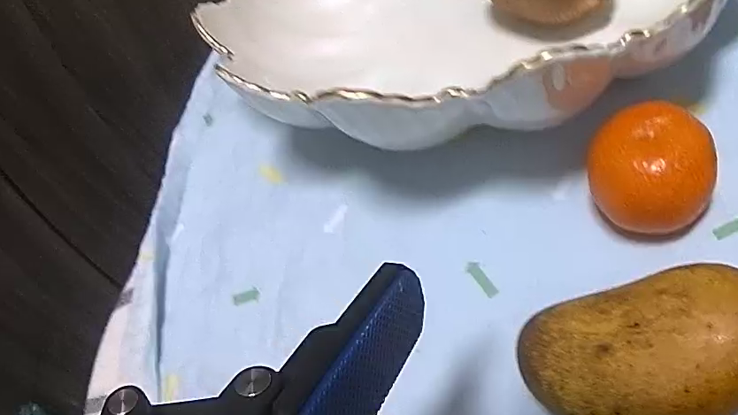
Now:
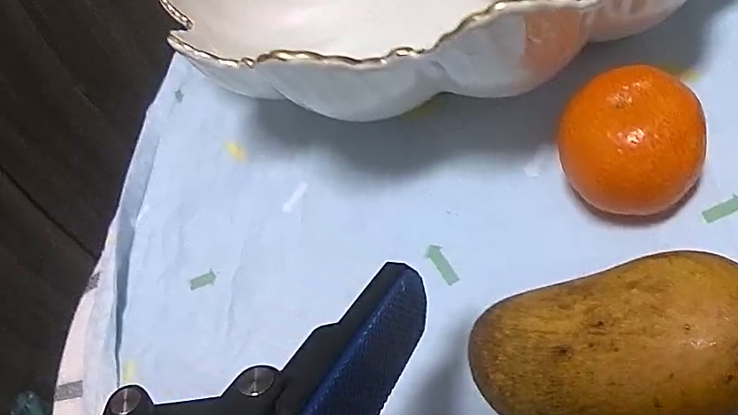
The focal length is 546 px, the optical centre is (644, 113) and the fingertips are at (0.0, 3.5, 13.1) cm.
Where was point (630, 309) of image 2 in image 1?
[661, 312]
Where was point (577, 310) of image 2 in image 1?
[615, 314]
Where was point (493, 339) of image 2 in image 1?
[541, 341]
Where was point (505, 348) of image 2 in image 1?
[553, 348]
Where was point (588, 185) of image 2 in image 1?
[615, 208]
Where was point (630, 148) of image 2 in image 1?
[654, 175]
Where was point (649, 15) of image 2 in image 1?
[666, 57]
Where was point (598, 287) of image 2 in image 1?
[632, 294]
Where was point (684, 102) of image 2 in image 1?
[698, 134]
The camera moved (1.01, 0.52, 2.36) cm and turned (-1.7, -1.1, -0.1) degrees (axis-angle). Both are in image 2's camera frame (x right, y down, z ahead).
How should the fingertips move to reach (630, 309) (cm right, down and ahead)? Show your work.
In image 1: (661, 312)
Lens distortion: small
Corrected for the turn = (661, 312) rotated by (1.7, 1.1, 0.1) degrees = (671, 294)
Shift in x = 671 − 630 = 41 px
Pixels from centre = 671 − 644 = 27 px
Depth = (focal length × move right − pixels from centre × move ahead) ÷ shift = (546 × 1.01 − 27 × 2.36) ÷ 41 = (551.46 − 63.72) ÷ 41 = 487.74 ÷ 41 = 11.9 cm
Right of the camera ≈ -0.3 cm
Down from the camera ≈ 4.5 cm
Offset = (right, down, depth) − fingertips = (-0.3, 4.5, 11.9) − (0.0, 3.5, 13.1) = (-0.3, 1.0, -1.2) cm
Would closing now pinch that exact spot? yes
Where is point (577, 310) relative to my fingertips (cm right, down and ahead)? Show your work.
In image 1: (615, 314)
Lens distortion: small
Corrected for the turn = (615, 314) rotated by (1.7, 1.1, 0.1) degrees = (625, 296)
Shift in x = 625 − 577 = 48 px
Pixels from centre = 625 − 644 = -19 px
Depth = (focal length × move right − pixels from centre × move ahead) ÷ shift = (546 × 1.01 − (-19) × 2.36) ÷ 48 = (551.46 − (-44.84)) ÷ 48 = 596.3 ÷ 48 = 12.4 cm
Right of the camera ≈ -1.6 cm
Down from the camera ≈ 4.7 cm
Offset = (right, down, depth) − fingertips = (-1.6, 4.7, 12.4) − (0.0, 3.5, 13.1) = (-1.6, 1.2, -0.7) cm
Would closing now pinch that exact spot? maybe
